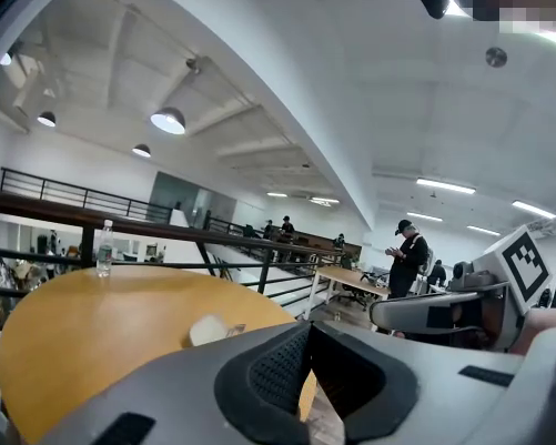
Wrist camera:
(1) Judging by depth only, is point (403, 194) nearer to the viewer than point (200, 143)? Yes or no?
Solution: Yes.
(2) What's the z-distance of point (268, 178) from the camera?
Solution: 7.00 m.
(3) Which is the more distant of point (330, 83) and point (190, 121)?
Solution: Point (190, 121).
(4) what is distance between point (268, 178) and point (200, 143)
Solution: 2.92 m.
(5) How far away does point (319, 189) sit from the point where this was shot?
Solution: 6.30 m.
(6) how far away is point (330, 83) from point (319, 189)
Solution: 4.68 m.
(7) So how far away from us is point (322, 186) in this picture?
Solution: 6.13 m.
